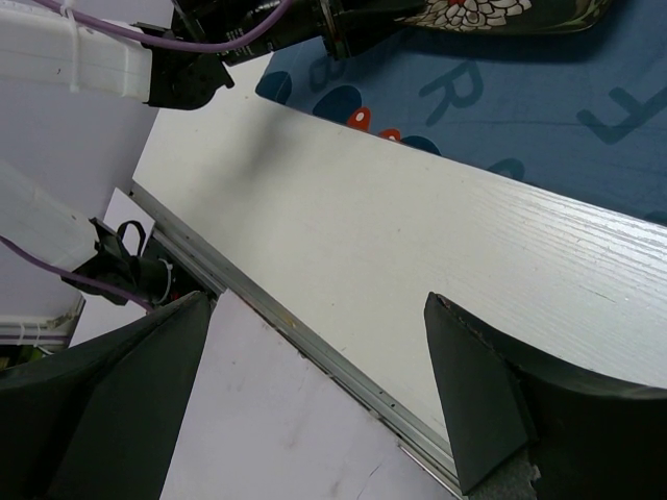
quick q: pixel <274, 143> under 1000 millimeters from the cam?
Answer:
yep
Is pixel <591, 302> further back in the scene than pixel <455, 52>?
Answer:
nope
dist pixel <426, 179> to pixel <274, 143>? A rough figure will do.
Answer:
231 millimeters
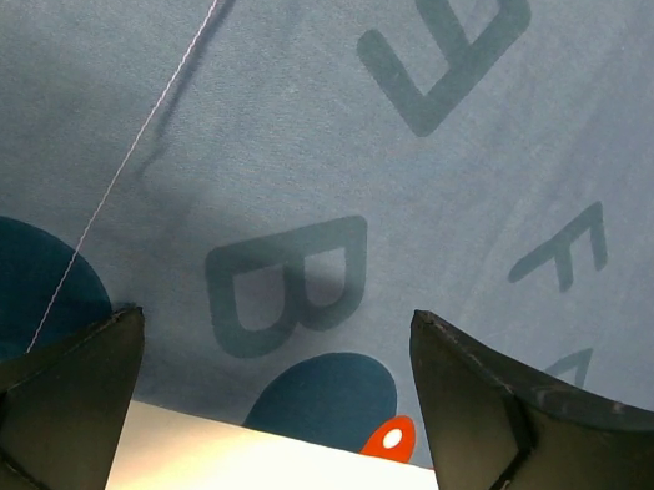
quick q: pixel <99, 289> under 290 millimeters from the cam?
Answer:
yep
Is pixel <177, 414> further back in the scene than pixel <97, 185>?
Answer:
yep
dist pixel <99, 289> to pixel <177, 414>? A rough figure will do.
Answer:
55 millimeters
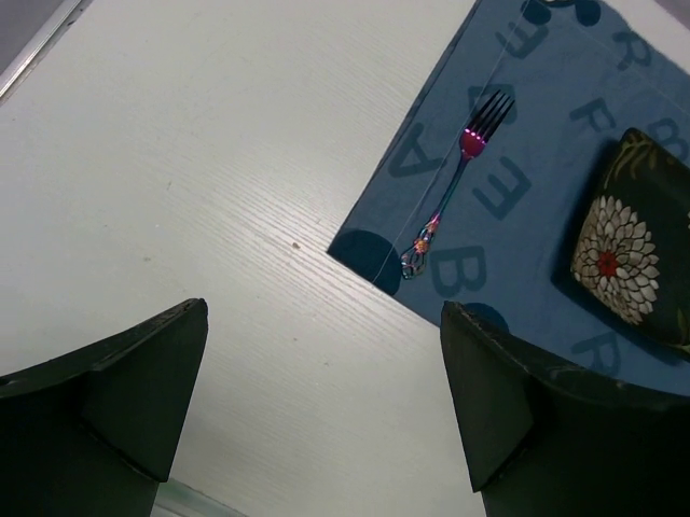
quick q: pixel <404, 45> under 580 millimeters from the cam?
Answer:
yep
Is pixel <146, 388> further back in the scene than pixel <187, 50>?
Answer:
nope
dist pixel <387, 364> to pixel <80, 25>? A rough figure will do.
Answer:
385 millimeters
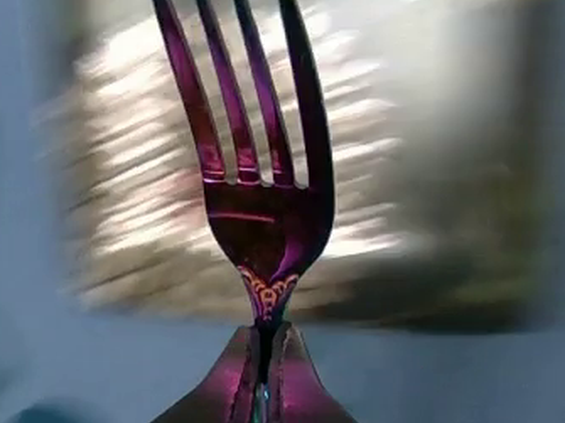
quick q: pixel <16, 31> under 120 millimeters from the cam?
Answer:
nope
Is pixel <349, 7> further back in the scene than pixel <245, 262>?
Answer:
yep
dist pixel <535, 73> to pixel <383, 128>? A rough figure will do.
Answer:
56 millimeters
